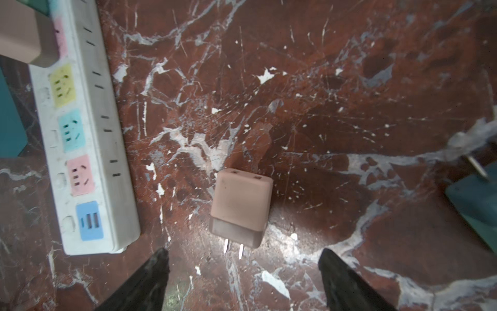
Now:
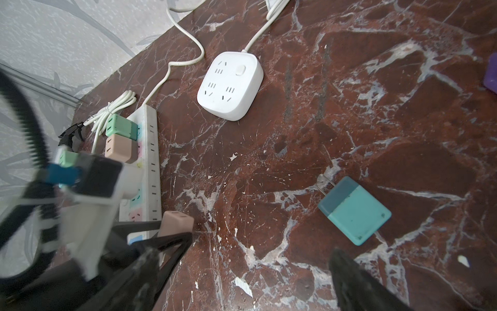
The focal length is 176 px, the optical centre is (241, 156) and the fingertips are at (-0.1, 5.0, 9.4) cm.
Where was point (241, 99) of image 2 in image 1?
out of view
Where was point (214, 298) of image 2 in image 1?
[226, 290]
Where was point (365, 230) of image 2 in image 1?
out of view
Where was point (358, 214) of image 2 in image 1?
out of view
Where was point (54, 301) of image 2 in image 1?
out of view
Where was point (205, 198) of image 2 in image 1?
[208, 148]
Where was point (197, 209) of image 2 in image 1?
[192, 164]
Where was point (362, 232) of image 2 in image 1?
out of view
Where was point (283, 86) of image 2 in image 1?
out of view
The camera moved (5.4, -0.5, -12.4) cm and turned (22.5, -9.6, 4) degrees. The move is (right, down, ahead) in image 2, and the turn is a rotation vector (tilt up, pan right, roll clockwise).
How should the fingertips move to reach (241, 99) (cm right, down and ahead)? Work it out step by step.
Match in image 1: out of view, so can't triangulate
Depth by eye ≈ 25.5 cm
Right of the camera ≈ -0.1 cm
Down from the camera ≈ -7.8 cm
Offset = (right, down, depth) − fingertips = (-0.1, -7.8, 25.5) − (-0.1, 5.0, 9.4) = (0.0, -12.8, 16.1) cm
If I closed now, would that point be between the fingertips? no
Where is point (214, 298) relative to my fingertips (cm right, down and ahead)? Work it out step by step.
Match in image 1: (226, 290)
Lens distortion: small
With the camera's turn undone = (226, 290) rotated by (-22.5, 9.6, -4) degrees = (274, 460)
Shift in y = 460 − 298 = 162 px
Pixels from centre = 460 − 156 = 304 px
Depth = (focal length × move down − pixels from centre × move ahead) / shift = (176 × (-0.5) − 304 × (-12.4)) / 162 = (-88 − (-3769.6)) / 162 = 3681.6 / 162 = 22.7 cm
Right of the camera ≈ -3.6 cm
Down from the camera ≈ 17.2 cm
Offset = (right, down, depth) − fingertips = (-3.6, 17.2, 22.7) − (-0.1, 5.0, 9.4) = (-3.5, 12.2, 13.3) cm
If I closed now, would that point be between the fingertips? no
